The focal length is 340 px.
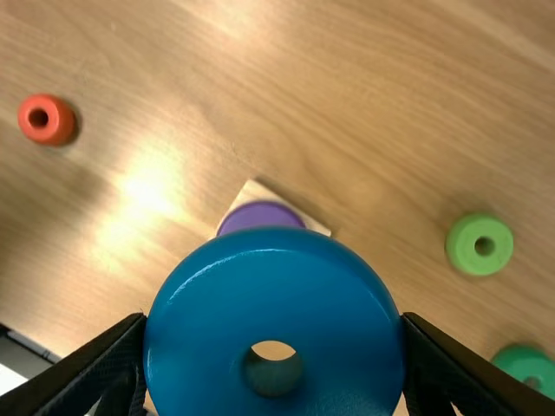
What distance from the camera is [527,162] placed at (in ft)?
0.955

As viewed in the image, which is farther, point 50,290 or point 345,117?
point 50,290

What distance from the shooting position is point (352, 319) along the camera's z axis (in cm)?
7.8

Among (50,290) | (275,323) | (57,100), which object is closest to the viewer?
(275,323)

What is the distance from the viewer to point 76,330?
31.8 centimetres

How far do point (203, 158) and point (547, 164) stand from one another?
0.302 metres

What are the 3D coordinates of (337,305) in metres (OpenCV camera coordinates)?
(0.015, 0.022, 0.078)

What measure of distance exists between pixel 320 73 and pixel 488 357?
302 millimetres

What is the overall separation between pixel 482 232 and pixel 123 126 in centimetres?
32.3

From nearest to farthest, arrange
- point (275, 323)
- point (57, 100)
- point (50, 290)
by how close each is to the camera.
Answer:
1. point (275, 323)
2. point (57, 100)
3. point (50, 290)

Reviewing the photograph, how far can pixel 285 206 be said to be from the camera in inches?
10.71

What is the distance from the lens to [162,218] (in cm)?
30.7

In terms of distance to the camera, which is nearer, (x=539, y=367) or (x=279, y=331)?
(x=279, y=331)

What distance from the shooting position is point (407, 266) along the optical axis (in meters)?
0.303

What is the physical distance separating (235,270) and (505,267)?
1.033ft

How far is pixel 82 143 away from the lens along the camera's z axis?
0.303 metres

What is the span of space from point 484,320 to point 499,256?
6.7 cm

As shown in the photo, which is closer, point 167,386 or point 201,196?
point 167,386

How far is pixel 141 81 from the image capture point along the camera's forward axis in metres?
0.296

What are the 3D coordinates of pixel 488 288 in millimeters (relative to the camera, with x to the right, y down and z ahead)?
(197, 72, 303)

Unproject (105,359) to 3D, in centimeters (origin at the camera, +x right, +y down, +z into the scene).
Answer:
(-3.3, 3.0, 6.7)

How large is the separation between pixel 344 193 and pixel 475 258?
0.399ft

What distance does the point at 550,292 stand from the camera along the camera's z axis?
11.86 inches
